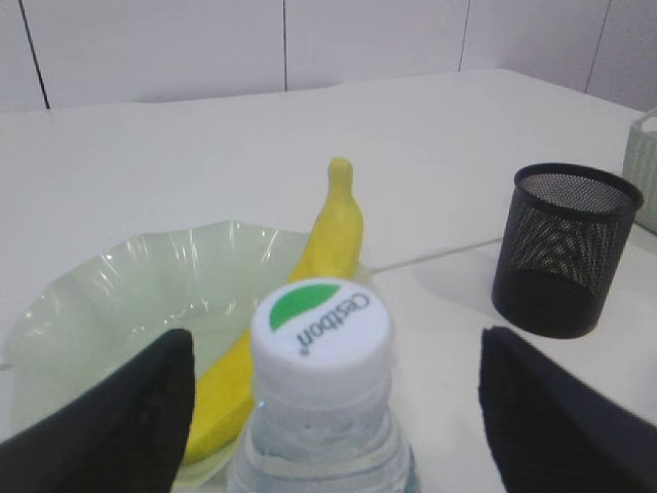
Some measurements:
toward the yellow banana located at x=224, y=400, the camera-relative depth direction for the bottle located at x=322, y=433: farther
to get centred horizontally in the frame, the yellow banana located at x=224, y=400 needs to go right.
